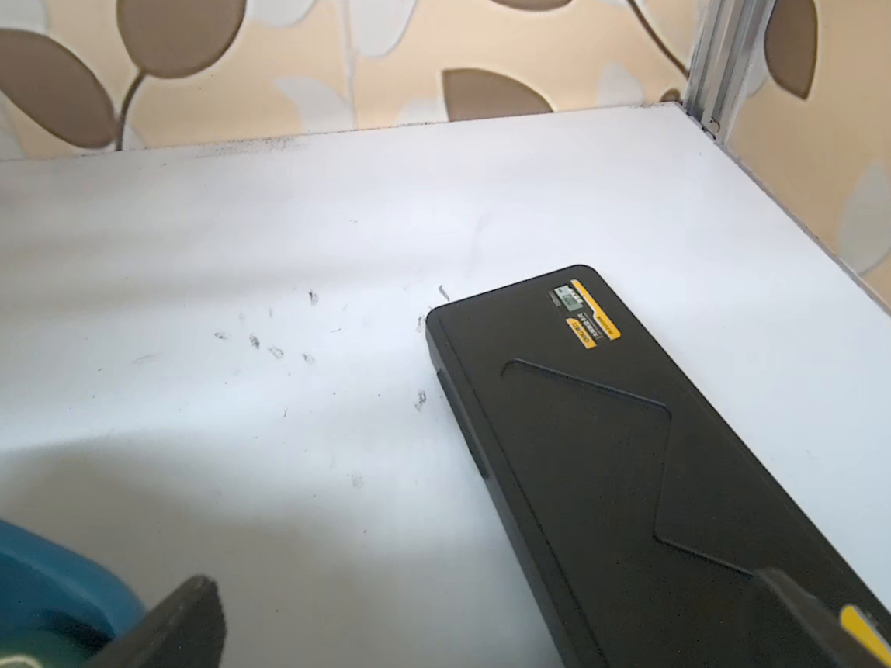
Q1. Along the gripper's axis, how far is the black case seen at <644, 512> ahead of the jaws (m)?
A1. 0.070 m

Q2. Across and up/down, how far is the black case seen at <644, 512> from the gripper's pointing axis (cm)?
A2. right: 5.8 cm, down: 4.9 cm

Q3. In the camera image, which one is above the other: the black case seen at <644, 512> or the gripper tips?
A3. the black case seen at <644, 512>

